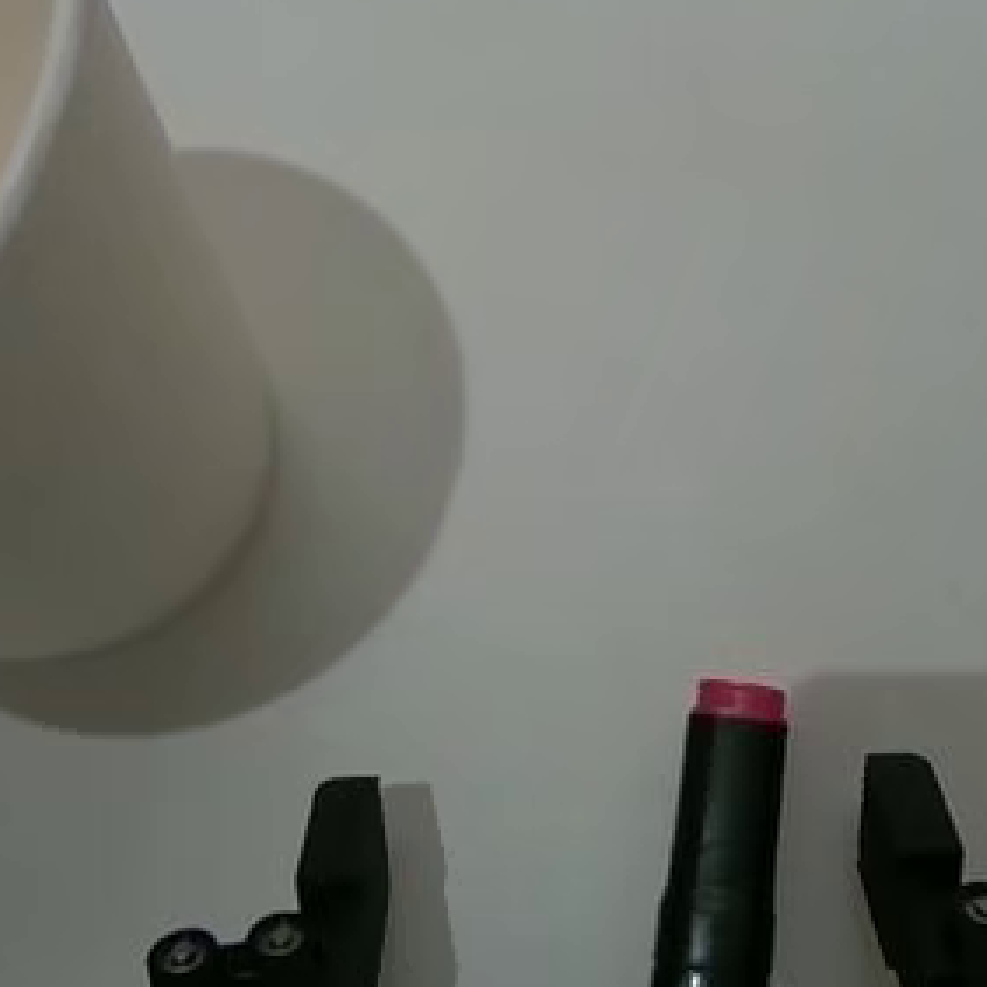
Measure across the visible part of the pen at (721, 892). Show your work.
Actual span ≈ 1.4 cm
Opposite edges: (667, 886), (775, 898)
Apparent span = √((775 - 667)² + (898 - 886)²) = 109 px
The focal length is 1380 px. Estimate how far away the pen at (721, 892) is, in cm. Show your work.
Distance from the camera = focal length × actual span / apparent span = 1380 × 1.4 / 109 = 17.7 cm
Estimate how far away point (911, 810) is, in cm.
15.9
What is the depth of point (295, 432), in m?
0.219
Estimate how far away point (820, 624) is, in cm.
21.3
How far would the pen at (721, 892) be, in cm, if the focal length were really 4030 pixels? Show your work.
Distance from the camera = focal length × actual span / apparent span = 4030 × 1.4 / 109 = 51.8 cm
